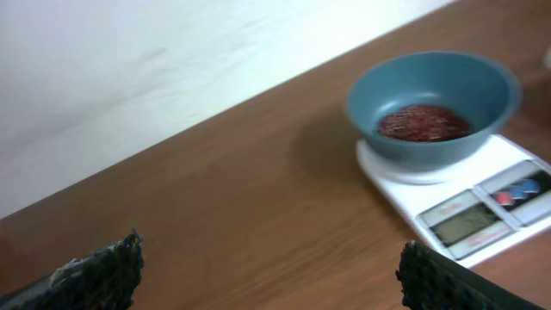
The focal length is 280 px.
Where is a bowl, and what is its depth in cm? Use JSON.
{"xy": [456, 81], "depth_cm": 35.2}
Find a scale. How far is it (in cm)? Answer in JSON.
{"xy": [473, 205], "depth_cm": 29.3}
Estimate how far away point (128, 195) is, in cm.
52.5
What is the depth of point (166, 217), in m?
0.45
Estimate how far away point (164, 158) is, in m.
0.57
